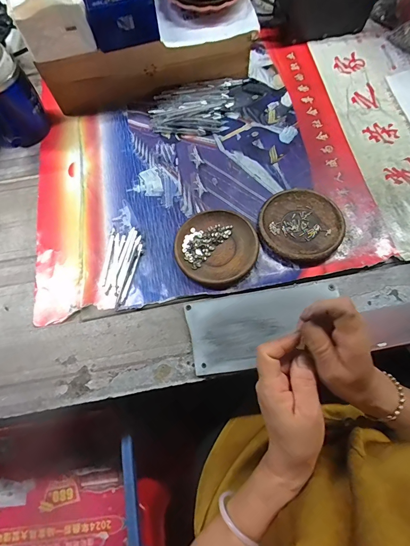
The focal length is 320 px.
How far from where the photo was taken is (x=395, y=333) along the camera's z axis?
40.2 centimetres

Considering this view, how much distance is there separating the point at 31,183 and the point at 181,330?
346 mm

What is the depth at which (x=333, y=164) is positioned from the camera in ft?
1.643

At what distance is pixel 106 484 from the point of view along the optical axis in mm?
500

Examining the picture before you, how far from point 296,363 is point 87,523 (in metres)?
0.424

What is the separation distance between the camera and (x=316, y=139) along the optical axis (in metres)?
0.524

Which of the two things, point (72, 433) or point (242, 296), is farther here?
point (72, 433)

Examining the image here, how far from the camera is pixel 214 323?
41.4 centimetres

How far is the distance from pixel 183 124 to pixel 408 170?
0.358 m

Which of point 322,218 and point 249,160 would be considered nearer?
point 322,218

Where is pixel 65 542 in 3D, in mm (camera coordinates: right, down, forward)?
(-206, 398, 475)

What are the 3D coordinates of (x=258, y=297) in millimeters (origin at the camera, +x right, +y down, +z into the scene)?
(70, 32, 424)

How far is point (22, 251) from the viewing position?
47.9 centimetres

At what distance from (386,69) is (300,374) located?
572 mm

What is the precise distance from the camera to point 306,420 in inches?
11.56

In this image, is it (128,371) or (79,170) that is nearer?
(128,371)

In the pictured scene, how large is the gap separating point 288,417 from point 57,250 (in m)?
0.383

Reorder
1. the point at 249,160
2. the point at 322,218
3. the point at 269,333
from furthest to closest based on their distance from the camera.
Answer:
the point at 249,160 > the point at 322,218 > the point at 269,333

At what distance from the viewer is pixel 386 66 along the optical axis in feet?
1.869

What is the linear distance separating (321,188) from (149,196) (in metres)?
0.267

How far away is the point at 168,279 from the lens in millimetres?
448

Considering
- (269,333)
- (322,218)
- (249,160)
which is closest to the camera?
(269,333)

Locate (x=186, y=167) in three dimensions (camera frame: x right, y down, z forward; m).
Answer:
(-0.030, -0.169, 0.518)
